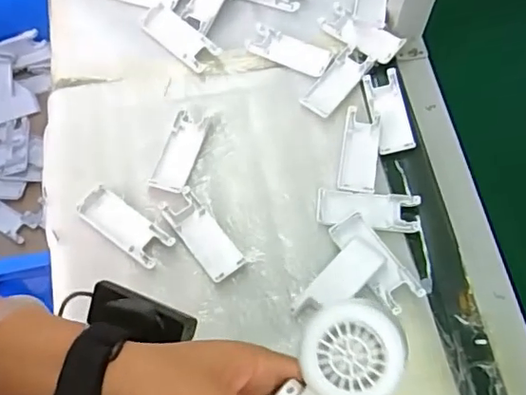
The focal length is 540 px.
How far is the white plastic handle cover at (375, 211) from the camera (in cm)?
56.6
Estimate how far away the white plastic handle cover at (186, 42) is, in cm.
65.8
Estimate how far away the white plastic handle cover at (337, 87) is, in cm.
63.9
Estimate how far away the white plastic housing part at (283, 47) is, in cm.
65.9
